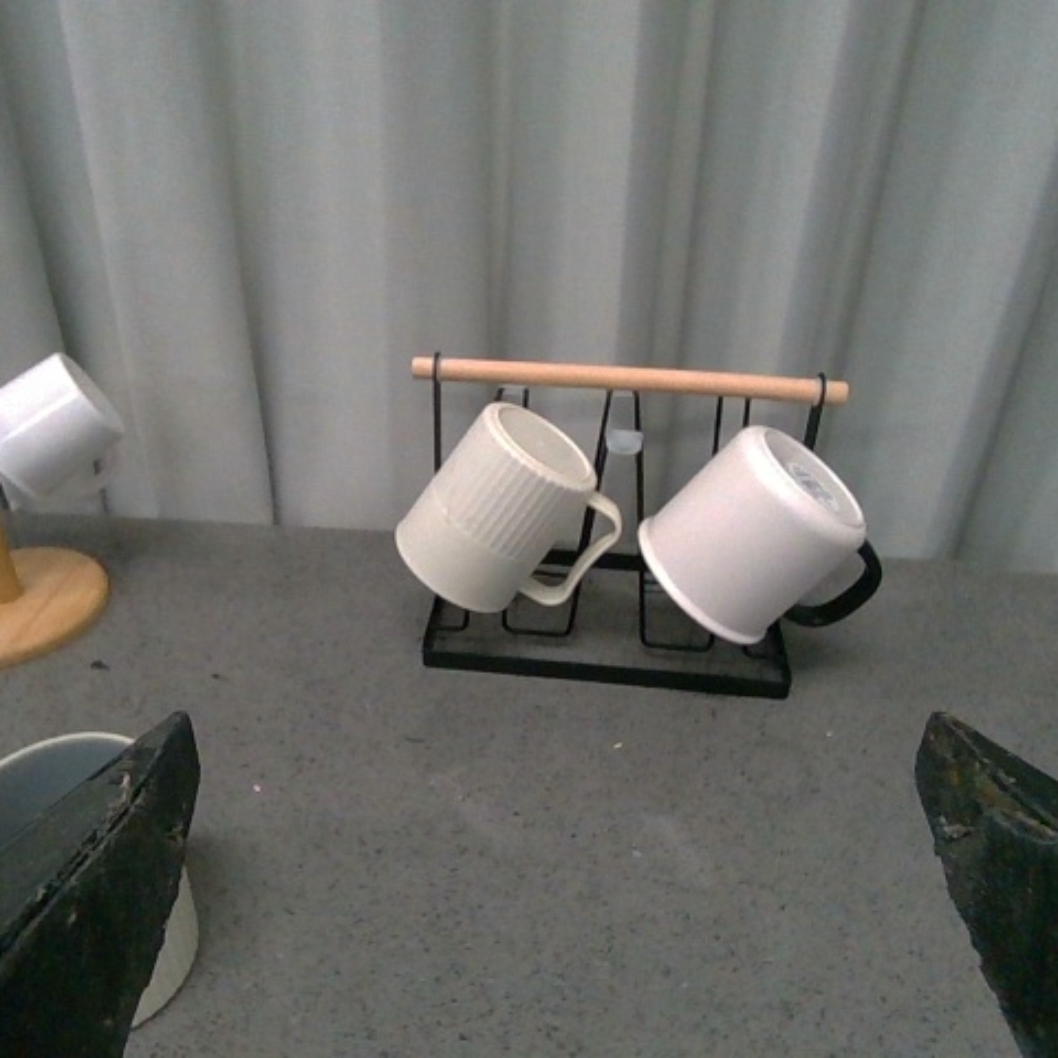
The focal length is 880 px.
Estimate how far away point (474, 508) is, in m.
0.47
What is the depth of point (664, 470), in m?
0.56
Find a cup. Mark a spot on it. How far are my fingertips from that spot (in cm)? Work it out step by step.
Where the fingertips would meet: pixel (537, 737), depth ≈ 10.0 cm
Cup: pixel (514, 490), depth ≈ 46.3 cm
Forward = object depth − fingertip depth = 46.3 − 10.0 = 36.3 cm
Right of the fingertips ≈ 1.6 cm
Down from the fingertips ≈ -4.9 cm
Straight-line distance = √(forward² + right² + down²) = √(36.3² + 1.6² + (-4.9)²) = 36.7 cm
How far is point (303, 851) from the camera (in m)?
0.43
